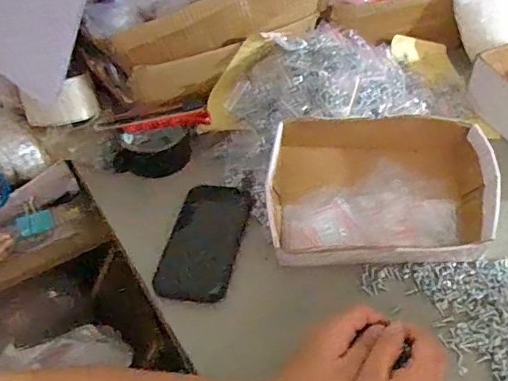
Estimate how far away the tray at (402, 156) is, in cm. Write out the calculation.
Edge pixels: (265, 195), (501, 186)
True size ≈ 27.7 cm
Size in pixels = √((501 - 265)² + (195 - 186)²) = 236 px
Focal length ≈ 500 px
Distance from the camera = focal length · true size / size in pixels = 500 · 27.7 / 236 = 58.7 cm
